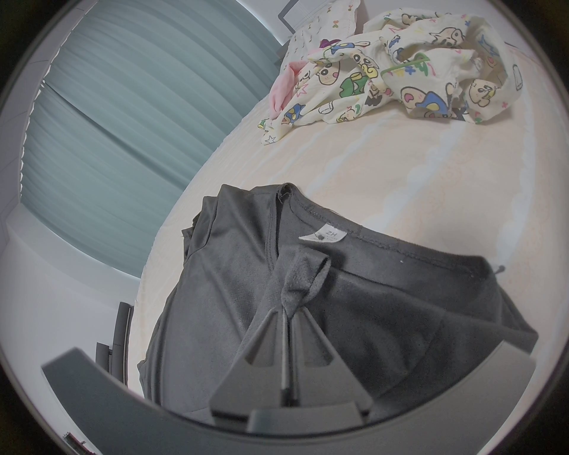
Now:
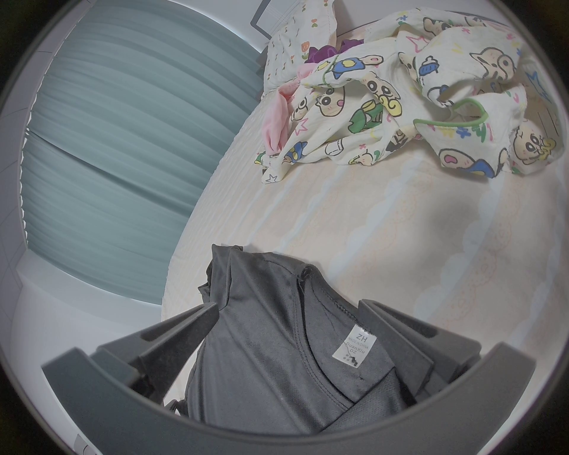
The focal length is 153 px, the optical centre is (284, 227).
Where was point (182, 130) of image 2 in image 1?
[193, 105]
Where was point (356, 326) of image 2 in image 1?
[326, 225]
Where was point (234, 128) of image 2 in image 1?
[243, 110]
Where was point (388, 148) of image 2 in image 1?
[366, 102]
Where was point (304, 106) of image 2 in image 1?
[307, 77]
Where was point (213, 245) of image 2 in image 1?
[205, 197]
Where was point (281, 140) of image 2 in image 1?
[284, 103]
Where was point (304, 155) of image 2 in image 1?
[301, 115]
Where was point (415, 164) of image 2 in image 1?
[389, 116]
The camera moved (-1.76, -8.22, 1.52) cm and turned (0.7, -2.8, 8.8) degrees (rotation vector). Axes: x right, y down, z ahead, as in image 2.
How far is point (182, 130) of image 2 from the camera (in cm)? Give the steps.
Same point in image 1: (193, 105)
Lens distortion: too large to triangulate
Estimated depth ≈ 99.2 cm
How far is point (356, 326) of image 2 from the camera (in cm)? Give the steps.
Same point in image 1: (326, 225)
Lens distortion: too large to triangulate
Estimated depth ≈ 10.0 cm
